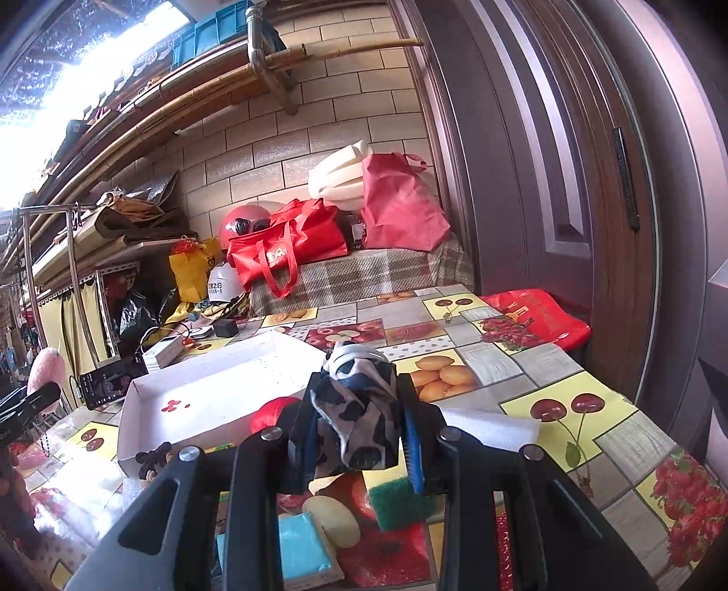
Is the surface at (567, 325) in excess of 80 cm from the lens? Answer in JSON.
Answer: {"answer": false}
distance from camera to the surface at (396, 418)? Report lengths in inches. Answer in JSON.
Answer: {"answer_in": 3.7}
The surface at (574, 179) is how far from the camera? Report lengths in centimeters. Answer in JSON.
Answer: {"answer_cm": 46.4}
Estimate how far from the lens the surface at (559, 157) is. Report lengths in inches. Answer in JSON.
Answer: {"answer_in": 19.3}
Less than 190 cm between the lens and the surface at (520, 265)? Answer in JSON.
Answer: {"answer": true}
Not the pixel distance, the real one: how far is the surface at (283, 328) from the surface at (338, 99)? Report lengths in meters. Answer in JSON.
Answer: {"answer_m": 1.071}
